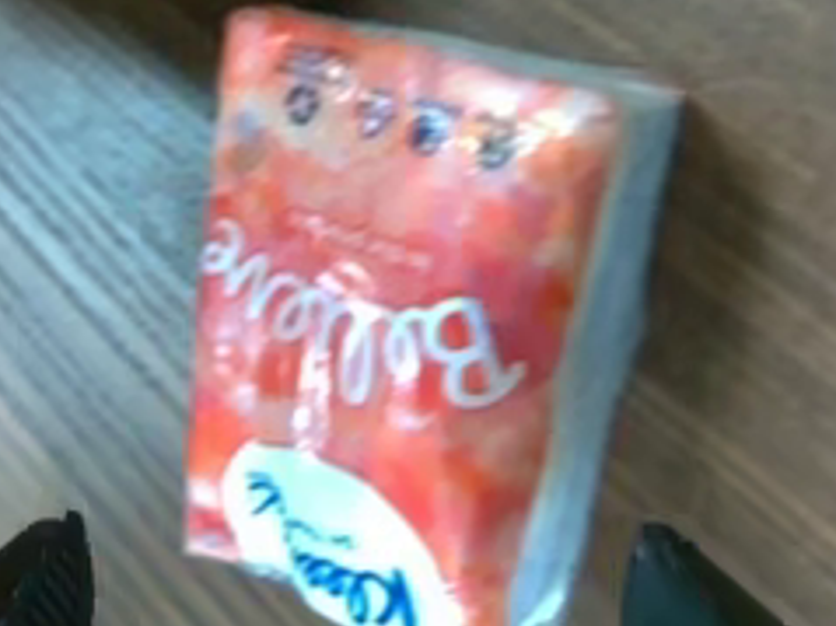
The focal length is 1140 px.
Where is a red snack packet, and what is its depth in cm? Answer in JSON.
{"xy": [438, 162], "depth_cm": 12.3}
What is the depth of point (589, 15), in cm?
14.3
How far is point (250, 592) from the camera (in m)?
0.192
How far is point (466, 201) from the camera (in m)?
0.121
